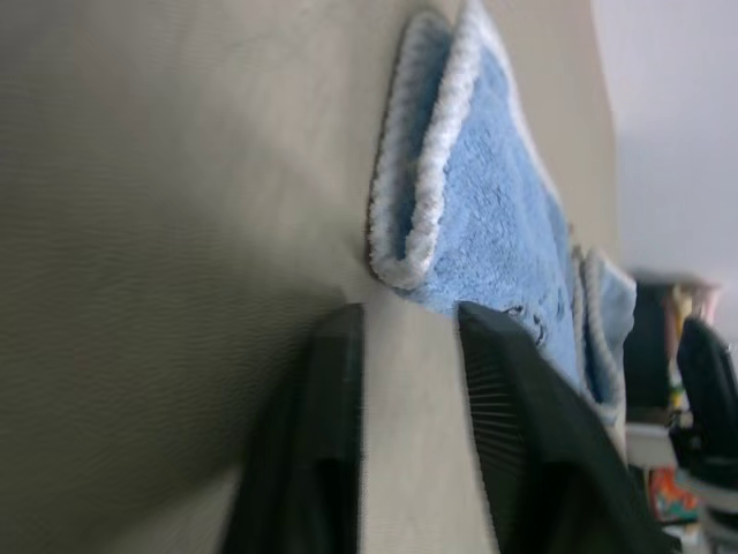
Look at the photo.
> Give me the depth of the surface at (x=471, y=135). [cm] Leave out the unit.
11.3
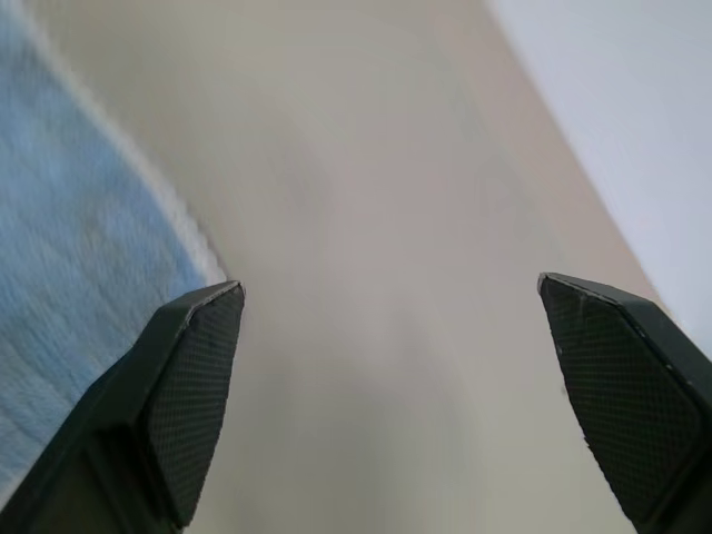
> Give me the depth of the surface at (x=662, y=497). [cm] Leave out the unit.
6.2
